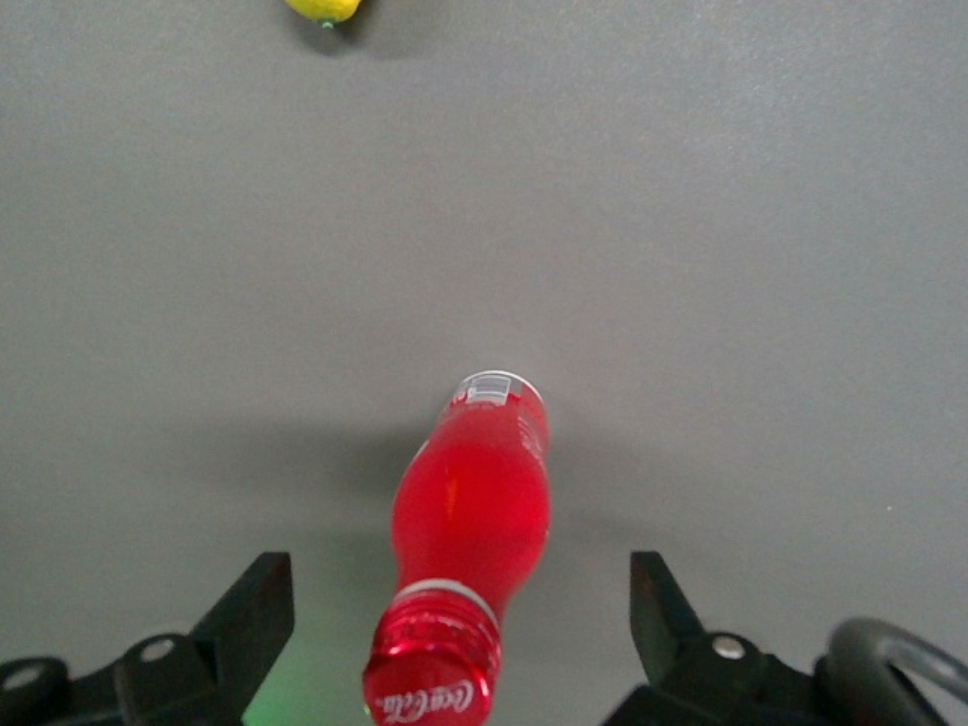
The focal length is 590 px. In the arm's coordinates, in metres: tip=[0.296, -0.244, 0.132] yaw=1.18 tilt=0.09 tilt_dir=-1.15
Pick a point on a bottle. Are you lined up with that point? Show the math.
Bottle: at (471, 522)
Where the gripper would land: (454, 564)
Gap right in the picture ≈ 0.003 m
Gap up in the picture ≈ 0.006 m
Picture right, in the arm's axes = (cos(yaw), sin(yaw)) = (cos(1.18), sin(1.18)) = (0.381, 0.925)
Picture up, in the arm's axes = (-sin(yaw), cos(yaw)) = (-0.925, 0.381)
Move = gap right × picture right + gap up × picture up = 0.003 × (0.381, 0.925) + 0.006 × (-0.925, 0.381) = (-0.004, 0.005) m
Target = tip + move = (0.296, -0.244) + (-0.004, 0.005) = (0.292, -0.239) m
Distance to move = √((-0.004)² + 0.005²) = 0.006 m
Lined up (within 0.02 m)? 0.006 < 0.02, so yes
